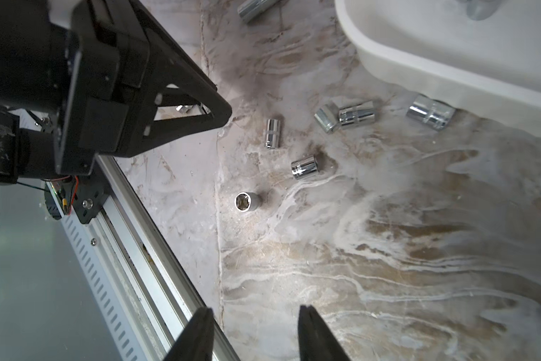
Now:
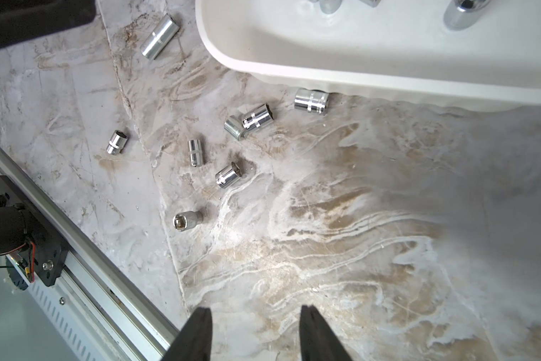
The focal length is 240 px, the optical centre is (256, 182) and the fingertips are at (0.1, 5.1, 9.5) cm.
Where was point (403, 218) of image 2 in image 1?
[507, 271]
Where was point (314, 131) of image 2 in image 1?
[419, 145]
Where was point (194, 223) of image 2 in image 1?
[255, 207]
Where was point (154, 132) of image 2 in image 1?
[229, 100]
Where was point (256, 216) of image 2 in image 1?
[324, 218]
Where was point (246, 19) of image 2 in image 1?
[372, 2]
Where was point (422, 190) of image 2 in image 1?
out of view
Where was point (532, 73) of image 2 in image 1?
out of view
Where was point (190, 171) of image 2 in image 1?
[260, 152]
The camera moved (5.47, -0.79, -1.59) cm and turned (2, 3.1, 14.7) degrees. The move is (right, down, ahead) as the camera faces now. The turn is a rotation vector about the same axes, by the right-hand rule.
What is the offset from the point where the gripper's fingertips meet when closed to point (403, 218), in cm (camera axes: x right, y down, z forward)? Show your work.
Match in image 1: (507, 271)
Lens distortion: small
With the camera's turn undone = (507, 271) rotated by (-2, -3.1, -14.7) degrees = (498, 213)
Disparity in x = 498 - 403 = 95 px
Pixels from centre = 498 - 256 = 242 px
Depth = (focal length × move right - pixels from centre × move ahead) / disparity = (240 × 5.47 - 242 × (-1.59)) / 95 = (1312.8 - (-384.78)) / 95 = 1697.58 / 95 = 17.9 cm
Right of the camera ≈ 10.9 cm
Down from the camera ≈ 2.5 cm
From the fingertips = (right, down, depth) - fingertips = (10.9, 2.5, 17.9) - (0.1, 5.1, 9.5) = (10.8, -2.6, 8.4) cm
Between the fingers? no
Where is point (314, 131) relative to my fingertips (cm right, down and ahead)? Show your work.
Match in image 1: (419, 145)
Lens distortion: small
With the camera's turn undone = (419, 145) rotated by (-2, -3.1, -14.7) degrees = (387, 118)
Disparity in x = 387 - 314 = 73 px
Pixels from centre = 387 - 256 = 131 px
Depth = (focal length × move right - pixels from centre × move ahead) / disparity = (240 × 5.47 - 131 × (-1.59)) / 73 = (1312.8 - (-208.29)) / 73 = 1521.09 / 73 = 20.8 cm
Right of the camera ≈ 4.9 cm
Down from the camera ≈ -4.1 cm
From the fingertips = (right, down, depth) - fingertips = (4.9, -4.1, 20.8) - (0.1, 5.1, 9.5) = (4.8, -9.2, 11.3) cm
Between the fingers? no
